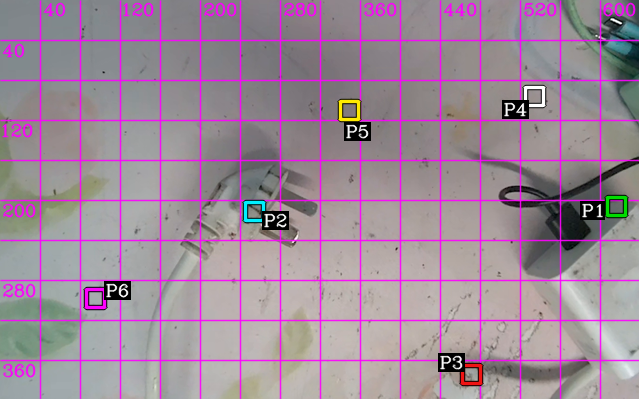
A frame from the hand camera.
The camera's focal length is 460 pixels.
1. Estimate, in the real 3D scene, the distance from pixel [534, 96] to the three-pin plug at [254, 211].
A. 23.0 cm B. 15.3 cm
B
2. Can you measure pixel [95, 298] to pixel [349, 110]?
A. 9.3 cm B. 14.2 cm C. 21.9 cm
B
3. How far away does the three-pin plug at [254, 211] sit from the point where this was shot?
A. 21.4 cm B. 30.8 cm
A
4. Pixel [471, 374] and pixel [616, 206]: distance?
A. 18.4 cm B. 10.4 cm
B
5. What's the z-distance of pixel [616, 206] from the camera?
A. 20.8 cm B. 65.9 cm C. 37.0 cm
A
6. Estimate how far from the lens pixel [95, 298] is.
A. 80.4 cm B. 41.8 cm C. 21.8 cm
C
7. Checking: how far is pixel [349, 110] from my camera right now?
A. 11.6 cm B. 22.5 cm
B
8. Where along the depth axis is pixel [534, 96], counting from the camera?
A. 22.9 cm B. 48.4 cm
A
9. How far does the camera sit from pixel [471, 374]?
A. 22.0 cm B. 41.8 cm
A
